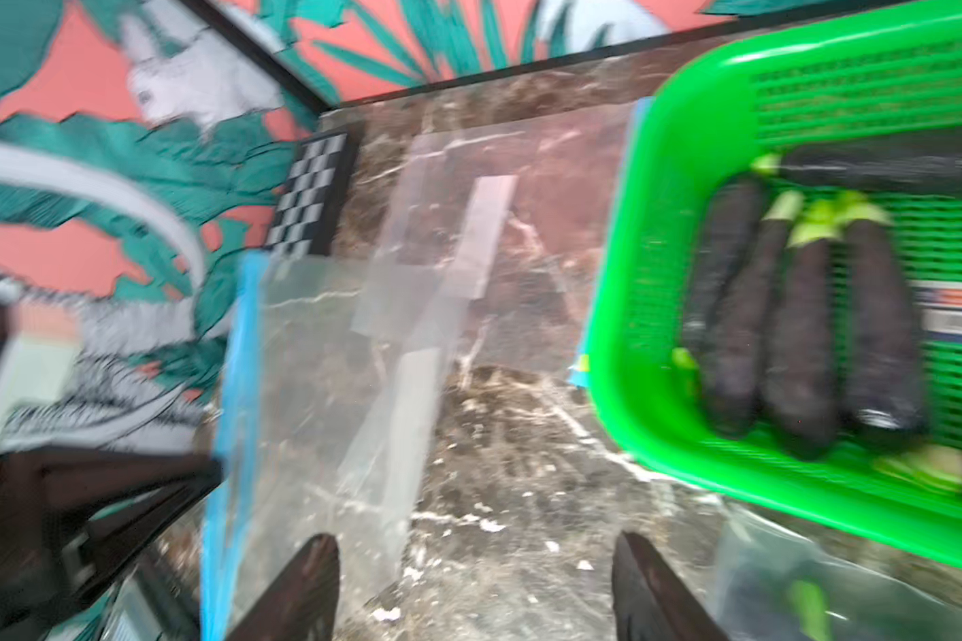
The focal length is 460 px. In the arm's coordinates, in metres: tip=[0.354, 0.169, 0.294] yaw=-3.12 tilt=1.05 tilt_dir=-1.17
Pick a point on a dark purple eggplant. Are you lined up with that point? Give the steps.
Dark purple eggplant: at (886, 398)
Going straight down, the gripper lands at: (704, 550)
Gap right in the picture ≈ 0.113 m
Gap up in the picture ≈ 0.070 m
Picture right, in the arm's axes = (cos(yaw), sin(yaw)) = (cos(-3.12), sin(-3.12)) = (-1.000, -0.022)
Picture up, in the arm's axes = (-sin(yaw), cos(yaw)) = (0.022, -1.000)
Move = gap right × picture right + gap up × picture up = 0.113 × (-1.000, -0.022) + 0.070 × (0.022, -1.000) = (-0.111, -0.072) m
New position = tip + move = (0.354, 0.169) + (-0.111, -0.072) = (0.243, 0.097) m
Distance to move = √((-0.111)² + (-0.072)²) = 0.132 m
Lined up (within 0.02 m)? 0.132 ≥ 0.02, so no
